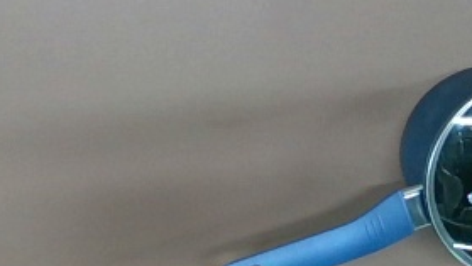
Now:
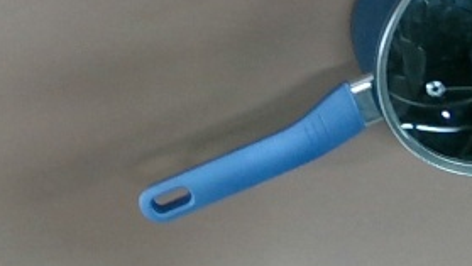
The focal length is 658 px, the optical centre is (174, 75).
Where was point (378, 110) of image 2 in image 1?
[426, 216]
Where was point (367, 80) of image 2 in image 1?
[417, 190]
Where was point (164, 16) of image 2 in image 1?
[245, 126]
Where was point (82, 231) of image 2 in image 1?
out of view
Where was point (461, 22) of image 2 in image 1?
out of view
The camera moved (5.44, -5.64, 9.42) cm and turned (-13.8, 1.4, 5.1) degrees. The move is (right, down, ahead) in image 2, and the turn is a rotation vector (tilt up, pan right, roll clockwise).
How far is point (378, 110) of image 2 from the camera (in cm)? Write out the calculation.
Match in image 1: (426, 216)
Lens distortion: small
Without the rotation = (426, 216) rotated by (13.8, -1.4, -5.1) degrees = (408, 34)
Disparity in y = 34 - 110 = -76 px
Pixels from centre = 34 - 75 = -41 px
Depth = (focal length * move down - pixels from centre * move ahead) / disparity = (658 * (-5.64) - (-41) * 9.42) / (-76) = (-3711.12 - (-386.22)) / (-76) = -3324.9 / (-76) = 43.7 cm
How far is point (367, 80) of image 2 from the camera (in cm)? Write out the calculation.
Match in image 1: (417, 190)
Lens distortion: small
Without the rotation = (417, 190) rotated by (13.8, -1.4, -5.1) degrees = (399, 9)
Disparity in y = 9 - 80 = -71 px
Pixels from centre = 9 - 75 = -66 px
Depth = (focal length * move down - pixels from centre * move ahead) / disparity = (658 * (-5.64) - (-66) * 9.42) / (-71) = (-3711.12 - (-621.72)) / (-71) = -3089.4 / (-71) = 43.5 cm
